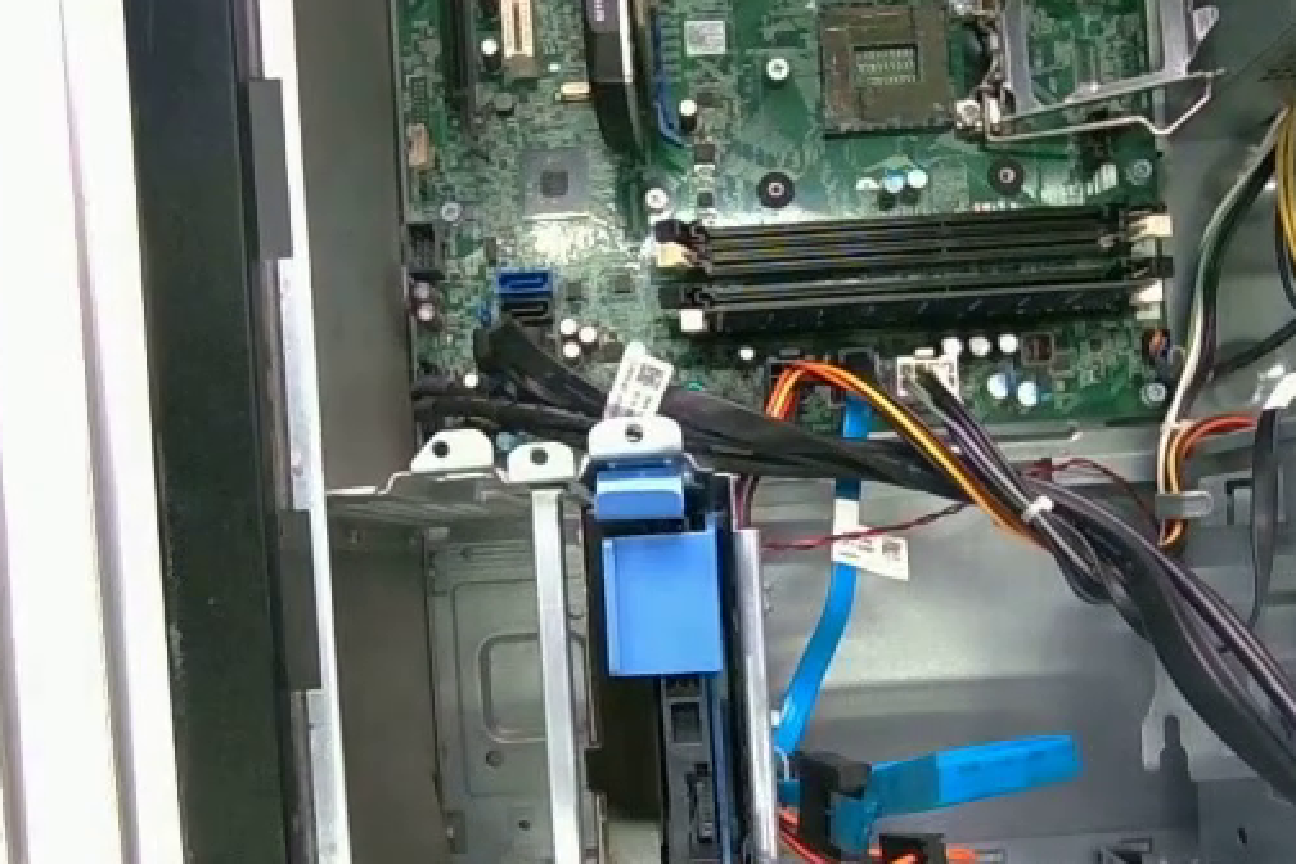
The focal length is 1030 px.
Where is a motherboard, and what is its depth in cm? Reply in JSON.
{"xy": [716, 155], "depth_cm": 32.9}
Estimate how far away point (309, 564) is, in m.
0.179
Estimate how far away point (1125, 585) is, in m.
0.267
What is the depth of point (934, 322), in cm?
32.2
